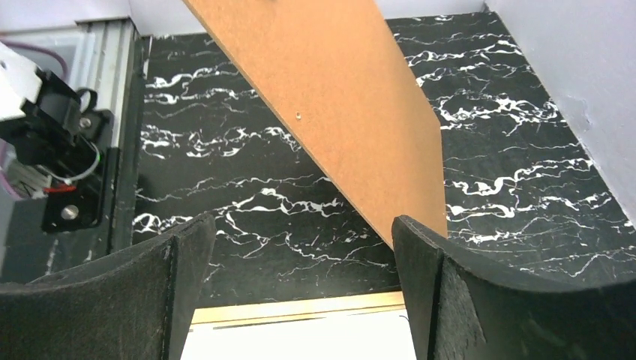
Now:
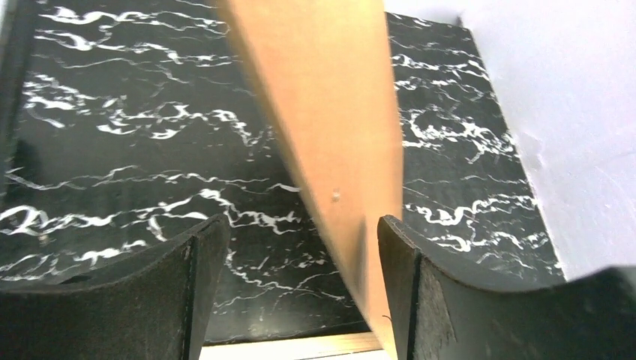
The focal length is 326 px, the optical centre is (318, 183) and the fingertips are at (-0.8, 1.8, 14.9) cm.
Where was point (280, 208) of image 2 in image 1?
[325, 197]
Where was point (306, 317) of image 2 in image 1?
[355, 282]
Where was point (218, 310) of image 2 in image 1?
[282, 279]
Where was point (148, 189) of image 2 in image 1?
[223, 193]
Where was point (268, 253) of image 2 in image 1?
[318, 232]
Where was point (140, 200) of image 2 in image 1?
[218, 201]
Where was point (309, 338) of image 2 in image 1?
[356, 296]
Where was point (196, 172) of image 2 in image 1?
[257, 176]
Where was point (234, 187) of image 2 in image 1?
[286, 184]
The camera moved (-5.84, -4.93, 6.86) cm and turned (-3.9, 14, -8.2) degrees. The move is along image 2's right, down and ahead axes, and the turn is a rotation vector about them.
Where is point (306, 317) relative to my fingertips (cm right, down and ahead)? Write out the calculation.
Same point in image 1: (355, 282)
Lens distortion: small
With the camera's turn undone = (355, 282) rotated by (3.9, -14, 8.2) degrees = (262, 257)
Parallax in y = 257 − 317 = -60 px
Pixels from centre = 257 − 183 = 74 px
Depth = (focal length × move down − pixels from centre × move ahead) / parallax = (326 × (-4.93) − 74 × 6.86) / (-60) = (-1607.18 − 507.64) / (-60) = -2114.82 / (-60) = 35.2 cm
Right of the camera = (x − centre x) × depth / focal length = (306 − 318) × 35.2 / 326 = -1.3 cm
Down from the camera = (y − centre y) × depth / focal length = (317 − 183) × 35.2 / 326 = 14.5 cm
From the fingertips = (right, down, depth) − fingertips = (-1.3, 14.5, 35.2) − (-0.8, 1.8, 14.9) = (-0.5, 12.7, 20.3) cm
Would the fingertips close on that exact spot? no
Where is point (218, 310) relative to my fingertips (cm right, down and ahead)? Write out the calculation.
Same point in image 1: (282, 279)
Lens distortion: small
With the camera's turn undone = (282, 279) rotated by (3.9, -14, 8.2) degrees = (186, 248)
Parallax in y = 248 − 310 = -62 px
Pixels from centre = 248 − 183 = 65 px
Depth = (focal length × move down − pixels from centre × move ahead) / parallax = (326 × (-4.93) − 65 × 6.86) / (-62) = (-1607.18 − 445.9) / (-62) = -2053.08 / (-62) = 33.1 cm
Right of the camera ≈ -10.3 cm
Down from the camera ≈ 13.1 cm
From the fingertips = (right, down, depth) − fingertips = (-10.3, 13.1, 33.1) − (-0.8, 1.8, 14.9) = (-9.5, 11.3, 18.2) cm
Would the fingertips close on that exact spot? no
